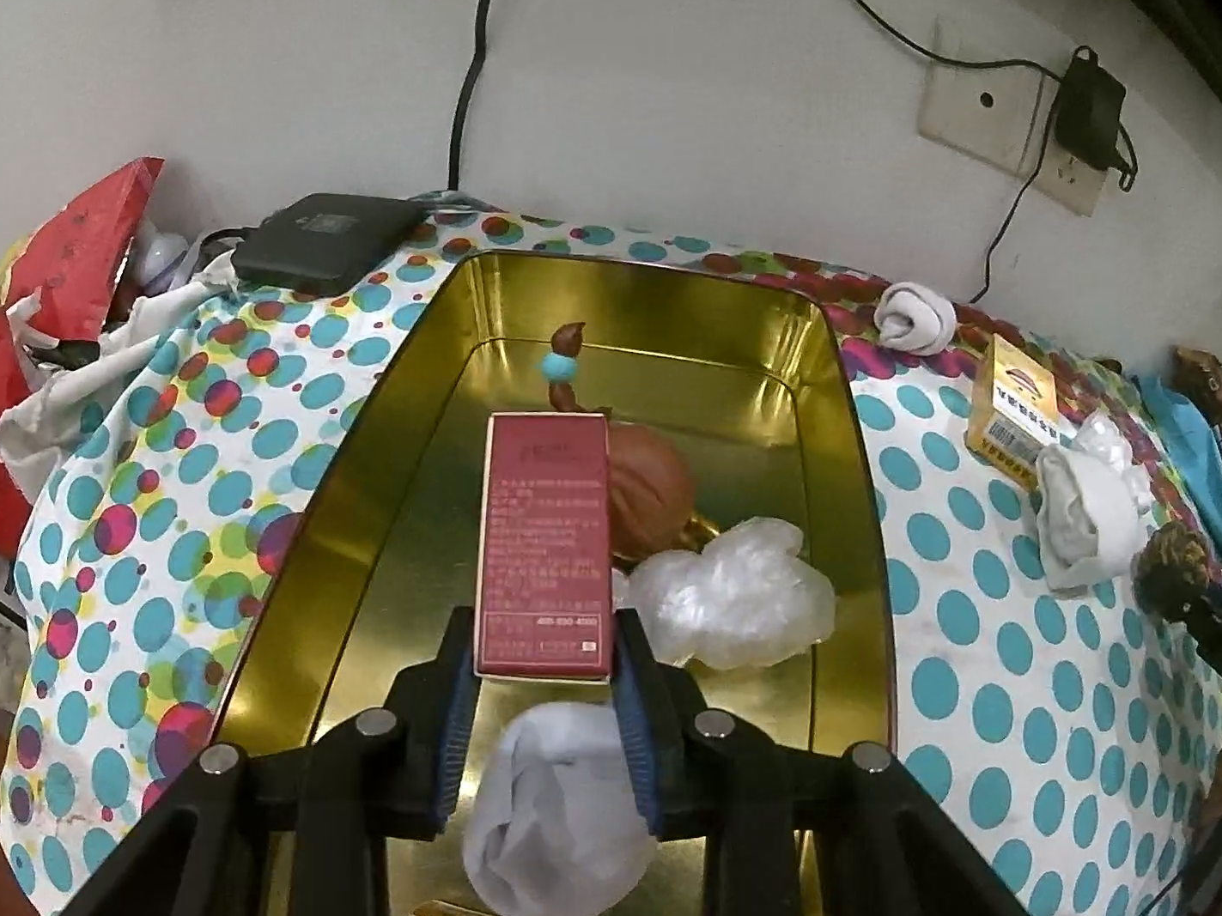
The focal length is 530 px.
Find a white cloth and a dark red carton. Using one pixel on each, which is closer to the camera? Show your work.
White cloth: pixel (917, 320), depth ~ 21.8 cm
Dark red carton: pixel (544, 622), depth ~ 9.9 cm
Compare the depths: 9.9 < 21.8
Closer: dark red carton
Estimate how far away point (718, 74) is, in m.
0.229
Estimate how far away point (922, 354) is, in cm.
23.9
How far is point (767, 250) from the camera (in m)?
0.315
